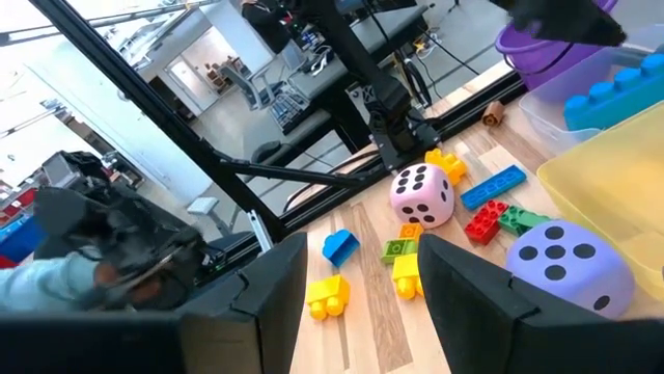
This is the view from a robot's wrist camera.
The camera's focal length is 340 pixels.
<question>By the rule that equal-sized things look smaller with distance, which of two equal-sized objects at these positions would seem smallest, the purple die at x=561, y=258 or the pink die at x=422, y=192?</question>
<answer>the pink die</answer>
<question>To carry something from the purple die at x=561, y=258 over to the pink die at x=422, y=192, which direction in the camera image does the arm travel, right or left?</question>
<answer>left</answer>
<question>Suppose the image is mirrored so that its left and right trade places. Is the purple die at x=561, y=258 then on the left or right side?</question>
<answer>left</answer>
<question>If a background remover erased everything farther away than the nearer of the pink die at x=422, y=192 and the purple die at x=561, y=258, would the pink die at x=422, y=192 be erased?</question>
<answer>yes</answer>
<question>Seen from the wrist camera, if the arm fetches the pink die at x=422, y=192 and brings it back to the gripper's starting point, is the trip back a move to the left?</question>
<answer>yes</answer>
